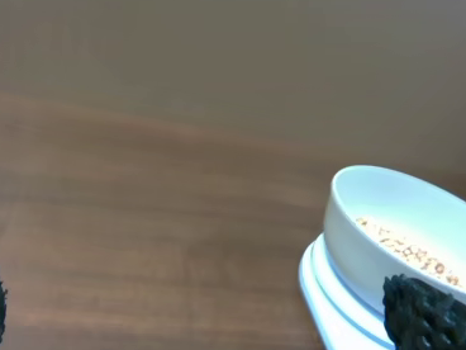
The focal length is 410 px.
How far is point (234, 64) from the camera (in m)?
0.61
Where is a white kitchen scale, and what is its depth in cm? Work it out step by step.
Position in the image: (348, 321)
Edge pixels: (317, 324), (364, 304)
Apparent span = sqrt((364 - 317)**2 + (324 - 304)**2) = 51 px
Real span ~ 4.1 cm
Distance = focal length * real span / apparent span = 410 * 4.1 / 51 = 33.0 cm
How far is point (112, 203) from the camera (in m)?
0.42
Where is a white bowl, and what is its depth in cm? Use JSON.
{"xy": [379, 193], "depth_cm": 41.3}
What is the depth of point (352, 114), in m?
0.68
